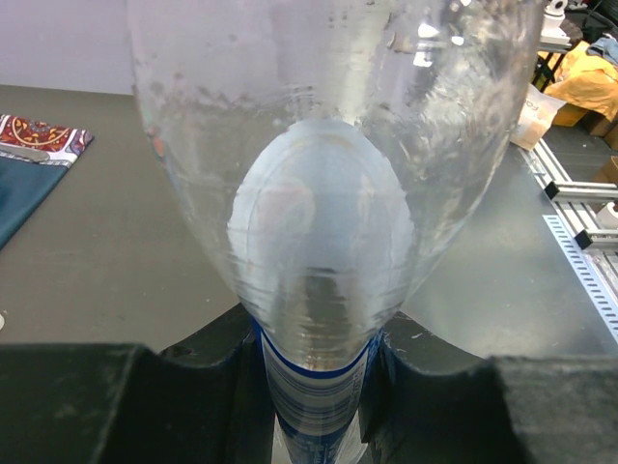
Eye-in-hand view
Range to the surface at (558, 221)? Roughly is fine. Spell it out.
seven hundred nine millimetres

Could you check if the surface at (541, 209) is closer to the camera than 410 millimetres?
no

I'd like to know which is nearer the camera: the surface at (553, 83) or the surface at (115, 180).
the surface at (115, 180)

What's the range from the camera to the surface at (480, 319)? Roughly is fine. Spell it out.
five hundred forty-seven millimetres

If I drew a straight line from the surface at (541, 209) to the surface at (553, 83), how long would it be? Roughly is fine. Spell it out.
one thousand eight hundred sixteen millimetres

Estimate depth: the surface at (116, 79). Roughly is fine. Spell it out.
seven hundred fifty-three millimetres

